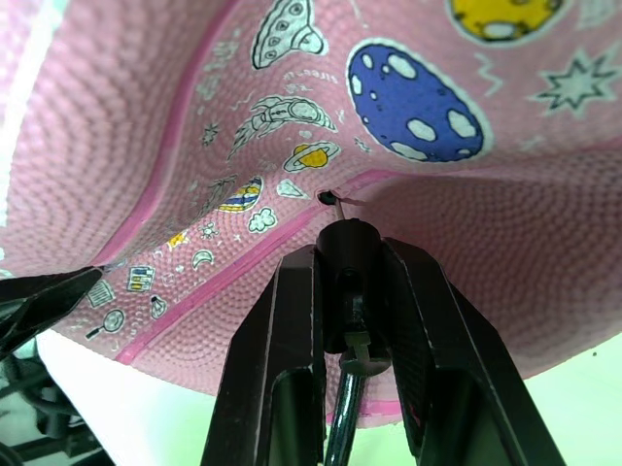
1. What distance is the surface at (x=544, y=205) from the camera at? (Unit: millimetres) A rough figure will do.
81
2. I'm checking: the surface at (x=164, y=323) further than 200 millimetres from the camera?
nope
3. how much behind the surface at (x=556, y=48) is the surface at (x=497, y=240)
(Unit: millimetres) A rough figure will do.
28
4. If you measured straight from the surface at (x=126, y=213) to the surface at (x=506, y=356) with a ruler, what would you get? (Unit: millimetres) A rough figure will do.
69
5. Estimate depth: the surface at (x=126, y=213). (Unit: millimetres) A rough figure will do.
66
6. Estimate the distance from the camera to the surface at (x=167, y=290). (Unit: millimetres) A rough figure will do.
129
7. What's the depth of the surface at (x=506, y=356) in this frame? (Unit: millimetres) A rough figure will do.
62
8. So how far is the surface at (x=497, y=240) from the surface at (x=164, y=323)? (Unit: millimetres) A rough figure will do.
106
